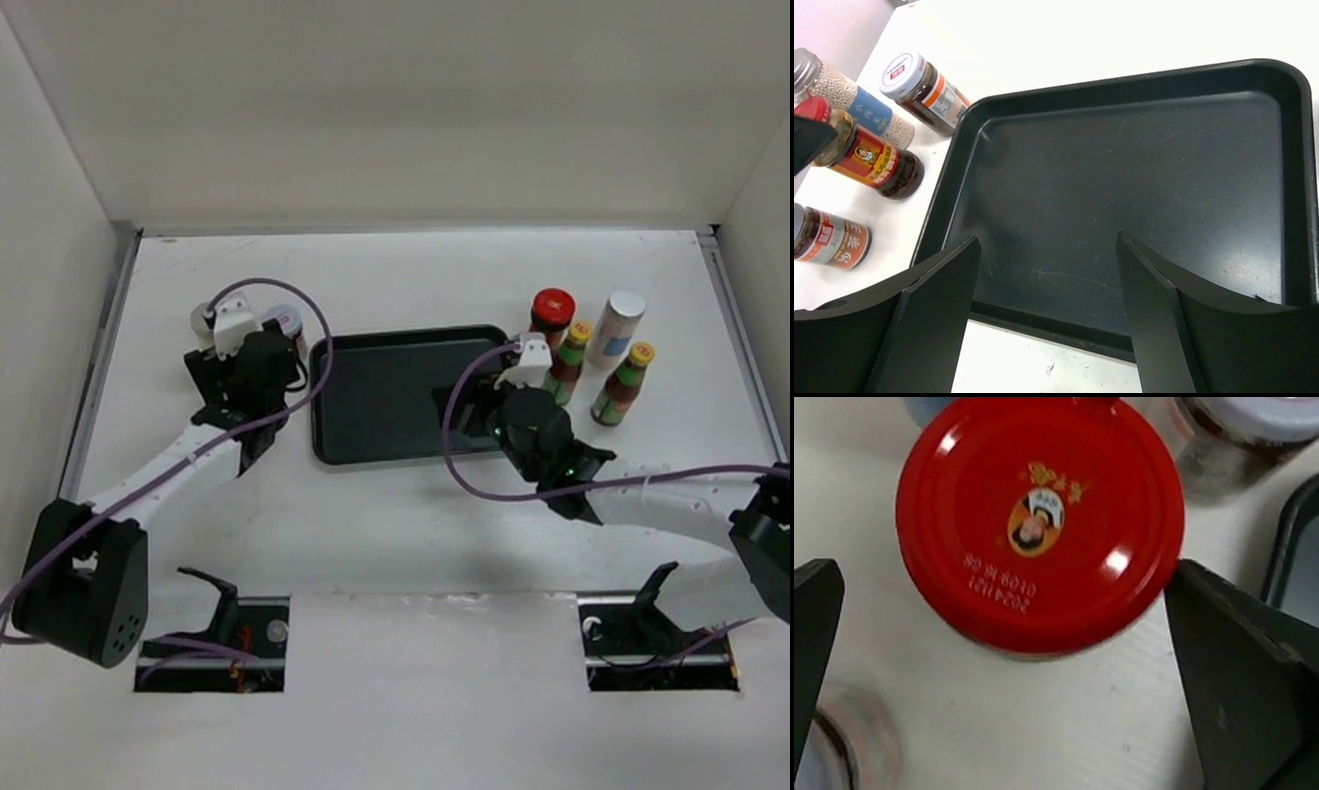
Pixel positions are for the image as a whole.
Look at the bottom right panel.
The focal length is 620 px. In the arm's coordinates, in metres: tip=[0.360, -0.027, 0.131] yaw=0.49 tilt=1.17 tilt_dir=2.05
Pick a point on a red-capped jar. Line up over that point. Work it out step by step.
Red-capped jar: at (1040, 513)
Where the gripper would land: (1000, 574)
Gap right in the picture ≈ 0.009 m
Gap up in the picture ≈ 0.010 m
Picture right, in the arm's axes = (cos(yaw), sin(yaw)) = (cos(0.49), sin(0.49)) = (0.882, 0.471)
Picture up, in the arm's axes = (-sin(yaw), cos(yaw)) = (-0.471, 0.882)
Move = gap right × picture right + gap up × picture up = 0.009 × (0.882, 0.471) + 0.010 × (-0.471, 0.882) = (0.003, 0.013) m
New position = tip + move = (0.360, -0.027) + (0.003, 0.013) = (0.363, -0.014) m
Length of the move = √(0.003² + 0.013²) = 0.013 m
Lined up before the move (within 0.02 m)? 0.013 < 0.02, so yes
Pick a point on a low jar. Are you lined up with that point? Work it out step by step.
Low jar: at (850, 767)
Where the gripper would land: (1000, 574)
Gap right in the picture ≈ -0.046 m
Gap up in the picture ≈ -0.049 m
Picture right, in the arm's axes = (cos(yaw), sin(yaw)) = (cos(0.49), sin(0.49)) = (0.882, 0.471)
Picture up, in the arm's axes = (-sin(yaw), cos(yaw)) = (-0.471, 0.882)
Move = gap right × picture right + gap up × picture up = -0.046 × (0.882, 0.471) + (-0.049) × (-0.471, 0.882) = (-0.017, -0.065) m
New position = tip + move = (0.360, -0.027) + (-0.017, -0.065) = (0.343, -0.092) m
Length of the move = √((-0.017)² + (-0.065)²) = 0.067 m
Lined up (within 0.02 m)? 0.067 ≥ 0.02, so no
